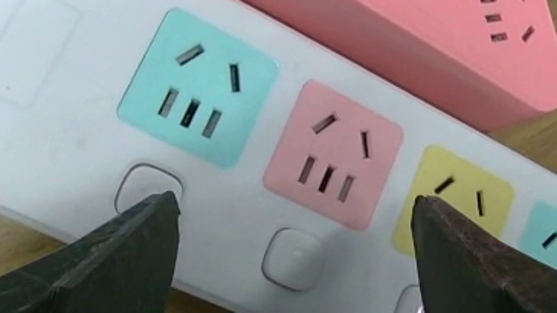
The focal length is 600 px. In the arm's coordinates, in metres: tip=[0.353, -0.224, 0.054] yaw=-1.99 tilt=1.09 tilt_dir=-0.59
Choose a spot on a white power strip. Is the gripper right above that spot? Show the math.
White power strip: at (93, 80)
Going straight down, the gripper lands at: (281, 209)
Error right in the picture ≈ -0.049 m
Error up in the picture ≈ 0.031 m
Picture right, in the arm's axes = (cos(yaw), sin(yaw)) = (cos(-1.99), sin(-1.99)) = (-0.407, -0.913)
Picture up, in the arm's axes = (-sin(yaw), cos(yaw)) = (0.913, -0.407)
Move = error right × picture right + error up × picture up = -0.049 × (-0.407, -0.913) + 0.031 × (0.913, -0.407) = (0.048, 0.032) m
Target = tip + move = (0.353, -0.224) + (0.048, 0.032) = (0.401, -0.192) m
Length of the move = √(0.048² + 0.032²) = 0.058 m
Lined up (within 0.02 m)? 0.058 ≥ 0.02, so no
